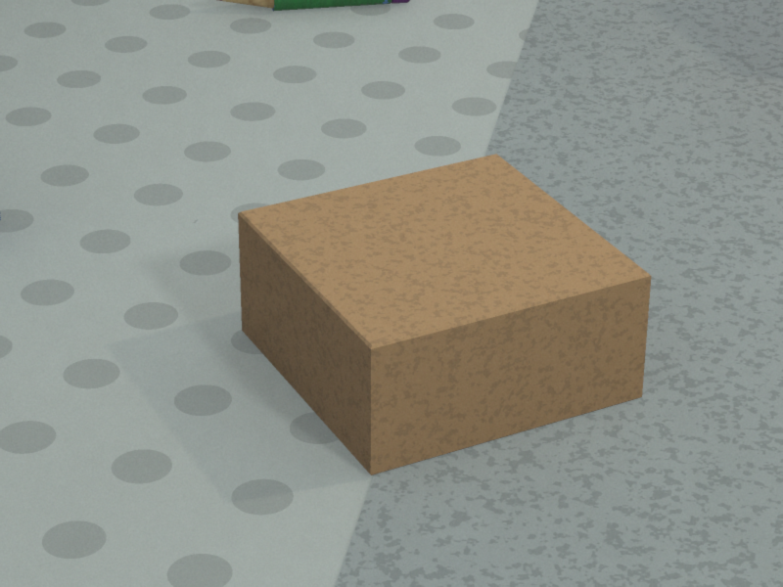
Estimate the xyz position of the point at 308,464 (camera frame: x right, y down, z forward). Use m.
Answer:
(-0.027, 0.055, 0.685)

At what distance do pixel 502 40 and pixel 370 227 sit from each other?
0.947 feet

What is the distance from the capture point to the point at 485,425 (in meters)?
0.69

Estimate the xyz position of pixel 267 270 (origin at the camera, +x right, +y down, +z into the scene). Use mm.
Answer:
(-42, -8, 719)

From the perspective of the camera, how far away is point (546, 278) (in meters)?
0.69

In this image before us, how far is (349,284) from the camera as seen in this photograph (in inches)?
27.09

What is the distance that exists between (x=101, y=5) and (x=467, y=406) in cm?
41.5

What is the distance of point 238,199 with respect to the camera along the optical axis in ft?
2.78

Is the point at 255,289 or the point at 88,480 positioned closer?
the point at 88,480

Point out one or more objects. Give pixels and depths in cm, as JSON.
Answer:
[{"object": "box", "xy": [441, 309], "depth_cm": 67.4}]

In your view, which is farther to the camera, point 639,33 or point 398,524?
point 639,33

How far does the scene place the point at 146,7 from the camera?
1.02 meters

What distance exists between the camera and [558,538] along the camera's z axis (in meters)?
0.65

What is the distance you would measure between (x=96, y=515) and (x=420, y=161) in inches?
10.62

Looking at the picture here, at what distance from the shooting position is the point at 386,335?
660 millimetres

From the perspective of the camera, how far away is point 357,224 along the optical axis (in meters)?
0.72

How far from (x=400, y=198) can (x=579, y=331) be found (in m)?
0.09

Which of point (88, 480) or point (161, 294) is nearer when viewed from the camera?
point (88, 480)
